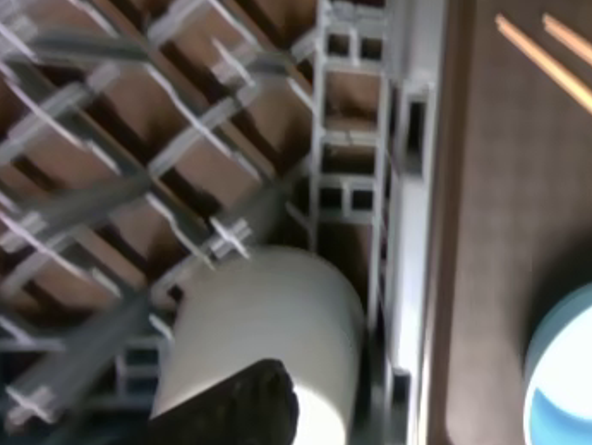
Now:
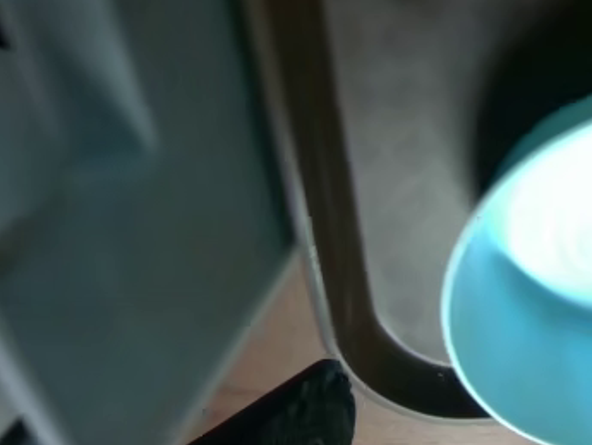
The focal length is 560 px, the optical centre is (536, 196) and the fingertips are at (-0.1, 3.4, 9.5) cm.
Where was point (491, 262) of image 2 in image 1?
[534, 394]
